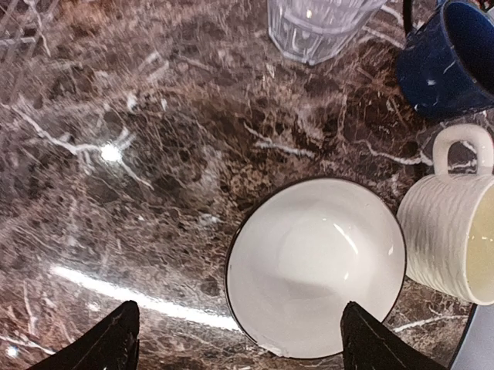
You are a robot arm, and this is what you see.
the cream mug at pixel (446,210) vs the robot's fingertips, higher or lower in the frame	Higher
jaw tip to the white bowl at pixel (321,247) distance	6.9cm
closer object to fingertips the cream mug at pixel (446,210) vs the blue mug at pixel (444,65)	The cream mug
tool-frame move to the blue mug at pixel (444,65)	Right by 14.1cm, then up by 10.6cm, then forward by 9.3cm
